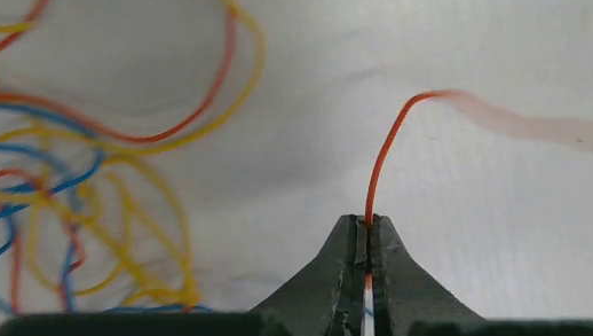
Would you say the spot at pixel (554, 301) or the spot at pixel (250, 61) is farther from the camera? spot at pixel (554, 301)
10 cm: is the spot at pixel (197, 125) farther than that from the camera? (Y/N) Y.
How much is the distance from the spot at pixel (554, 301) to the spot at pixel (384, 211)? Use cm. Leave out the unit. 9.6
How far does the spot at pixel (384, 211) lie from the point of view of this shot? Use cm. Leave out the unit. 19.4
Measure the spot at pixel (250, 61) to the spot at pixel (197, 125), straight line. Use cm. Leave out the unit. 2.9
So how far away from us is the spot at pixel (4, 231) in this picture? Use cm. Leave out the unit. 19.1
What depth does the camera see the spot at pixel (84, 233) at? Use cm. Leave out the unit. 19.3
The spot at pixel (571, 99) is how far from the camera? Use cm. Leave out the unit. 17.8
